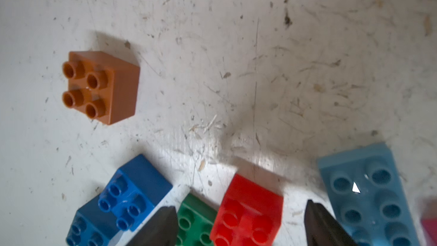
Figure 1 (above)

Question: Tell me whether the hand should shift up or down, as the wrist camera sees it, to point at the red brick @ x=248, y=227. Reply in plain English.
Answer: Needs to go down.

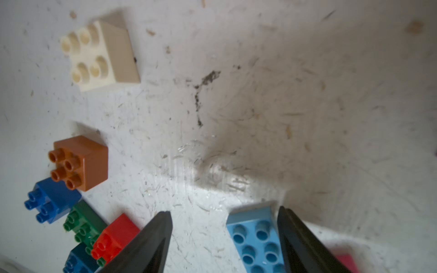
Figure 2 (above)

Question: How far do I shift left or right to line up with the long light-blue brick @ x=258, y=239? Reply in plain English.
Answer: Close to 0.02 meters right.

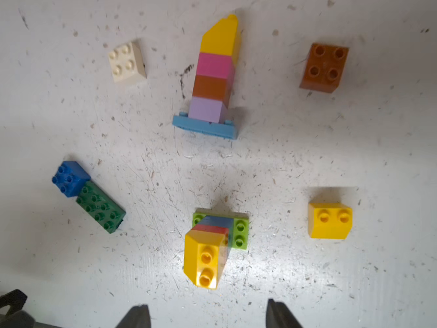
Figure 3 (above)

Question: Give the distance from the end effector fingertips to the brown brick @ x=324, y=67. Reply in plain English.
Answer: Distance is 0.21 meters.

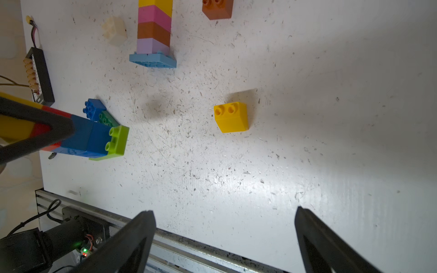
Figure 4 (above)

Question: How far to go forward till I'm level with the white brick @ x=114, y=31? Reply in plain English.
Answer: About 0.25 meters.

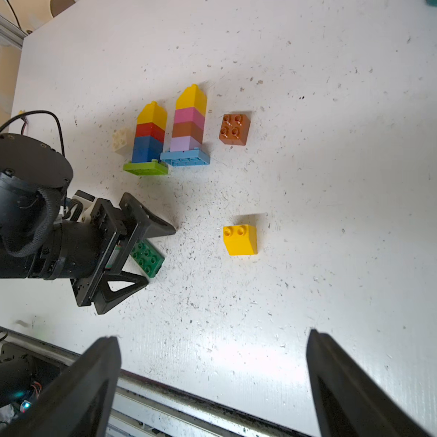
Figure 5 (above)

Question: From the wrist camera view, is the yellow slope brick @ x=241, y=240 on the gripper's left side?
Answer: no

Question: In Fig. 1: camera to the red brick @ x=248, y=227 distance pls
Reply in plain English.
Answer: 0.11 meters.

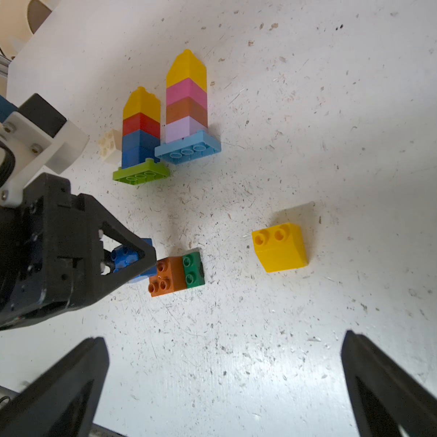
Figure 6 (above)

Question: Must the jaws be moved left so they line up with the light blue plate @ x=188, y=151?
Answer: yes

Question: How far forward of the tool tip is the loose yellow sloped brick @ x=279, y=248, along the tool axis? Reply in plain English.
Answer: Estimated 0.09 meters.

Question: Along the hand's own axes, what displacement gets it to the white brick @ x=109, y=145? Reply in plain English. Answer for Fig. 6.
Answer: The move is 0.15 meters left, 0.02 meters up and 0.27 meters forward.

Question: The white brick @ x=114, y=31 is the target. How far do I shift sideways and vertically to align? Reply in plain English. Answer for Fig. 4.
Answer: Approximately 0.19 meters left and 0.12 meters up.

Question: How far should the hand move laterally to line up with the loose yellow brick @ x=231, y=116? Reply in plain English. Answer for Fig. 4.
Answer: Probably 0.01 meters right.

